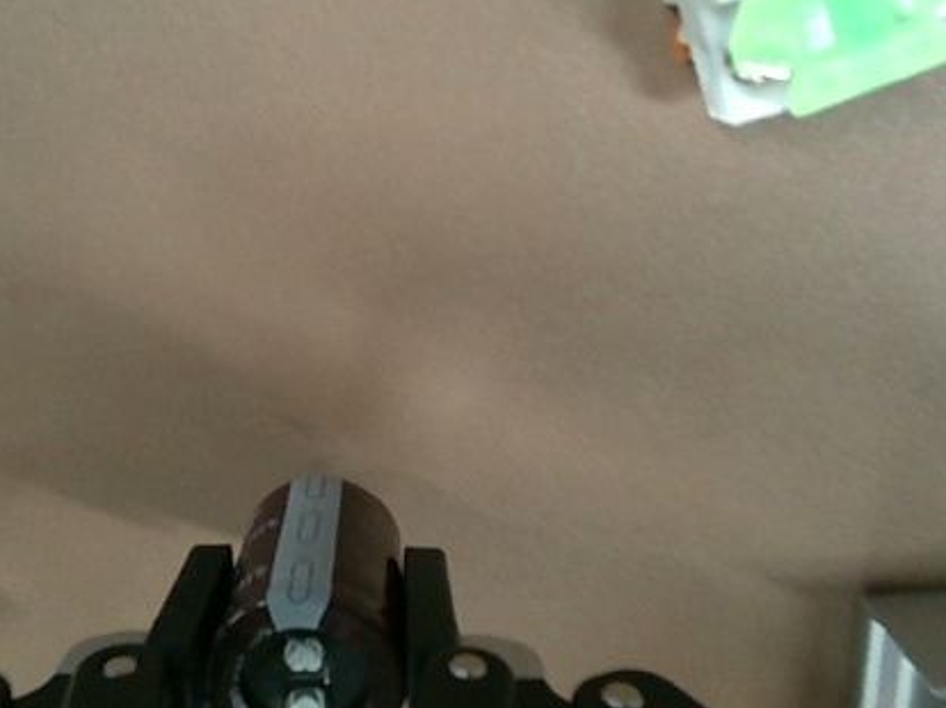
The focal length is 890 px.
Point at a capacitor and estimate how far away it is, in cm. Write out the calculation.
Pixel: (309, 642)
Endpoints: (225, 620), (398, 620)
Apparent size = 398 - 225 = 173 px
Real size ≈ 2.6 cm
Depth = focal length × real size / apparent size = 890 × 2.6 / 173 = 13.4 cm
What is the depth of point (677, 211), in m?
0.164
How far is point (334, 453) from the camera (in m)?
0.182
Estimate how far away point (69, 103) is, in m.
0.161
